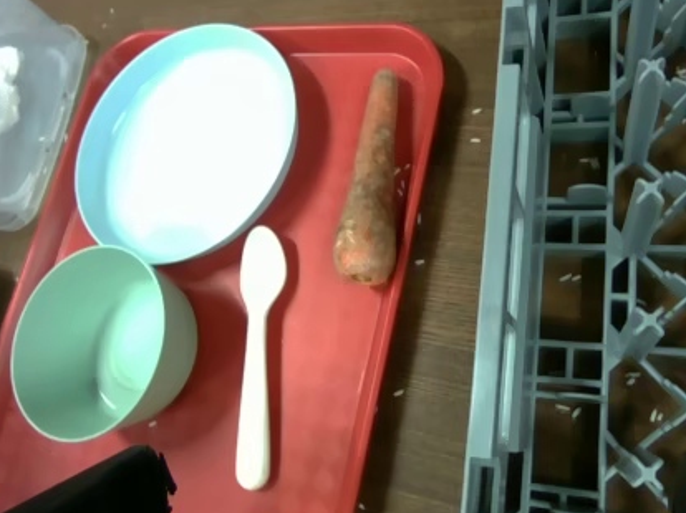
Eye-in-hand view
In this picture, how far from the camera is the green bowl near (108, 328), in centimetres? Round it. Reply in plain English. Looks like 37 centimeters.
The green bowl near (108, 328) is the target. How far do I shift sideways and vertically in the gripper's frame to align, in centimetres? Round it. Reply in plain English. Go 22 centimeters to the left and 12 centimeters down.
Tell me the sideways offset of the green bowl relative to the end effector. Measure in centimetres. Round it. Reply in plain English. Looks like 22 centimeters to the left.
